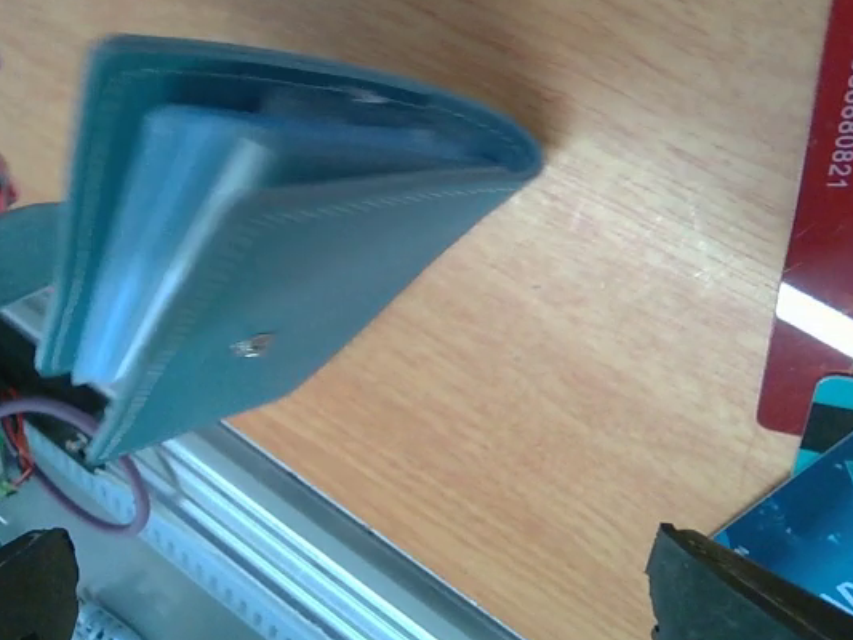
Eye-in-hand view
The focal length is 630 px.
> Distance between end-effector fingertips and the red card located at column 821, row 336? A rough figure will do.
Around 9 cm.
